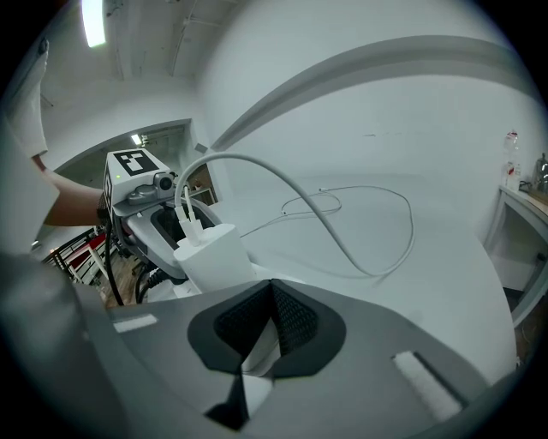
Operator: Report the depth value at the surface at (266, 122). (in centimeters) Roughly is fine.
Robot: 115 centimeters
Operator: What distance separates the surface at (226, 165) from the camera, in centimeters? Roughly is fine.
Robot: 221 centimeters
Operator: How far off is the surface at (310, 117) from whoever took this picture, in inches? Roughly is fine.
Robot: 33 inches
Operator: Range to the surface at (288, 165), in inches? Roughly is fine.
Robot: 47 inches
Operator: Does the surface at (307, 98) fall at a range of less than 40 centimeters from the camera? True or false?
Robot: false
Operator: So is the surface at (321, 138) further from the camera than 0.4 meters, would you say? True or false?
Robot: true
